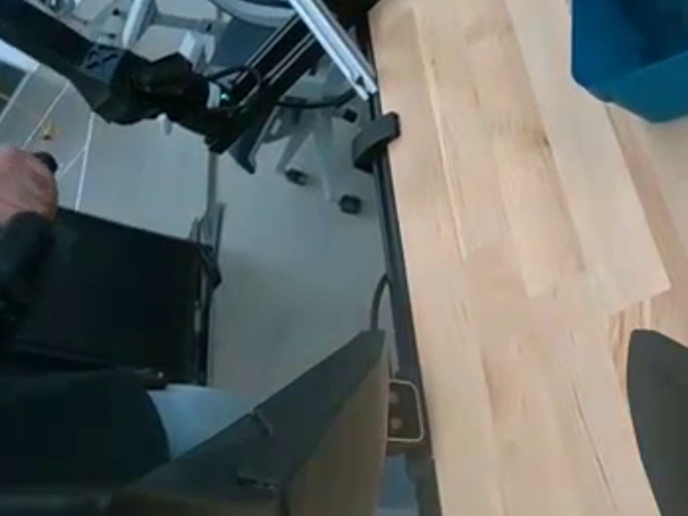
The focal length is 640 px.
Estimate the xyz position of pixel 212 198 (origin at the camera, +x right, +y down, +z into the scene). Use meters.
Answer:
(-0.554, -0.259, 2.930)

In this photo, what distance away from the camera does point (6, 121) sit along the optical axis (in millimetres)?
5389

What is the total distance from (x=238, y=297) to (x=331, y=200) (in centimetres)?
59.4

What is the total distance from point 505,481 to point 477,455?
1.09 inches

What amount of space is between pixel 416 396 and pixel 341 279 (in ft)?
5.093

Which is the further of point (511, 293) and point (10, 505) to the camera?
point (511, 293)

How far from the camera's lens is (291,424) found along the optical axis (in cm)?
7.2

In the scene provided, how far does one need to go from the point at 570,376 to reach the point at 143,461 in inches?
17.99

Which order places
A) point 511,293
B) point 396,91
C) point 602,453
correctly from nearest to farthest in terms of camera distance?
point 602,453 → point 511,293 → point 396,91

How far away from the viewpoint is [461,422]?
42.8 cm

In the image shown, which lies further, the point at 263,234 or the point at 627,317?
the point at 263,234

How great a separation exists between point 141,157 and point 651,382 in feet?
12.878

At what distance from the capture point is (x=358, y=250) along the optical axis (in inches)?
77.75

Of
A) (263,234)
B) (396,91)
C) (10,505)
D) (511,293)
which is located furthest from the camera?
(263,234)

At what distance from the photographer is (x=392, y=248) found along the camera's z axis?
21.06 inches

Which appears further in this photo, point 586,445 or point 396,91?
point 396,91

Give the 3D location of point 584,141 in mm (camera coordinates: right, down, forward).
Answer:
(159, -78, 406)

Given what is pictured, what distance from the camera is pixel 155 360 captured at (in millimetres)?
2433

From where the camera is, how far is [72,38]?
684mm

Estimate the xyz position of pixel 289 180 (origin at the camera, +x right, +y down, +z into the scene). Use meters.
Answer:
(-0.186, -0.282, 2.415)

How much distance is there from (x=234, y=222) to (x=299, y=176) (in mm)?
478

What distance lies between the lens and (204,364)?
252.6 centimetres

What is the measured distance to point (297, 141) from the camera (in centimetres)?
235.2
